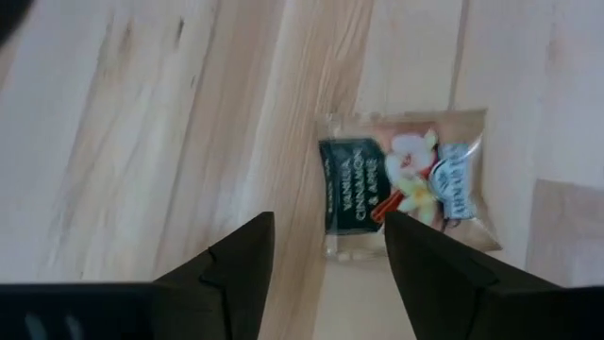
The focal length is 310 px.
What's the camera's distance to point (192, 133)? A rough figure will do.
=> That's 15 centimetres.
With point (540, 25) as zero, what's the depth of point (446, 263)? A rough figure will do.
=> Estimated -8 centimetres.
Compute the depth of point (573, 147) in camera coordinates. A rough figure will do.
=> 14 centimetres or so.
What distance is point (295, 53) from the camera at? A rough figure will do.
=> Roughly 15 centimetres.
